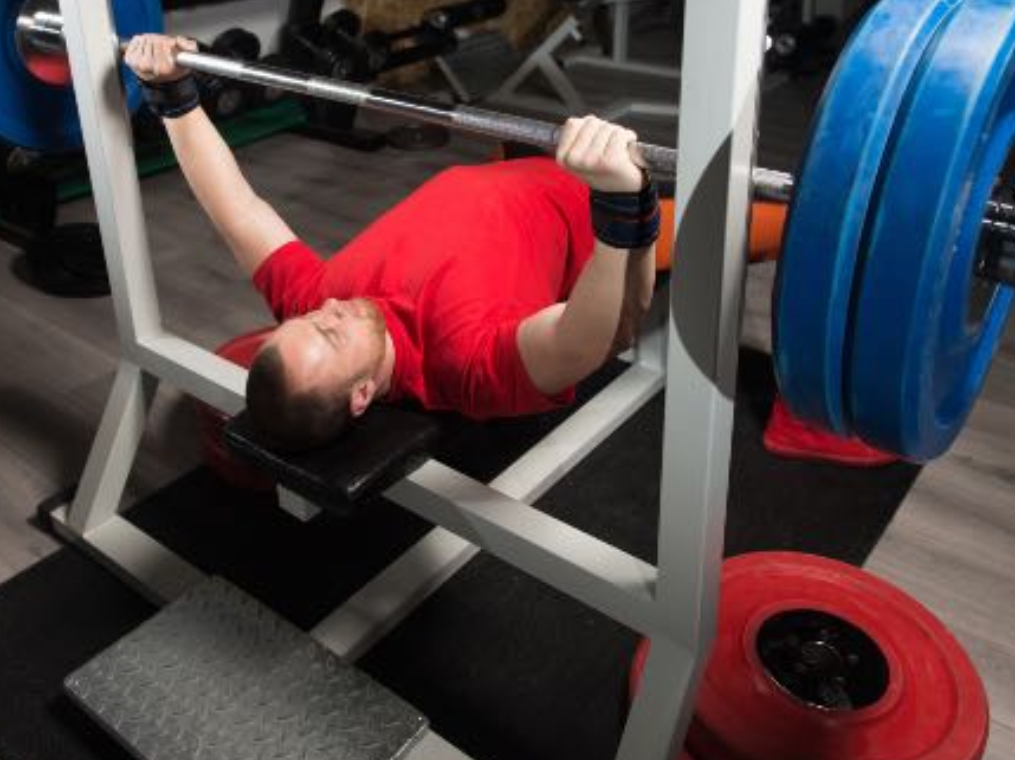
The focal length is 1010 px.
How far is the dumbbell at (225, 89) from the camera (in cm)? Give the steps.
Endpoints: (232, 27), (230, 117)
Physical size ≈ 28.5 cm
Size in the image = √((232 - 230)² + (117 - 27)²) = 90 px
Distance from the camera = focal length × physical size / size in the image = 1010 × 28.5 / 90 = 319.8 cm
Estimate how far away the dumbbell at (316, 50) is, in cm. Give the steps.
Endpoints: (279, 53), (348, 53)
Physical size ≈ 22.4 cm
Size in the image = 348 - 279 = 69 px
Distance from the camera = focal length × physical size / size in the image = 1010 × 22.4 / 69 = 327.9 cm
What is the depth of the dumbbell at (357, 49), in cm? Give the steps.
Endpoints: (353, 11), (353, 81)
Physical size ≈ 22.9 cm
Size in the image = 81 - 11 = 70 px
Distance from the camera = focal length × physical size / size in the image = 1010 × 22.9 / 70 = 330.4 cm
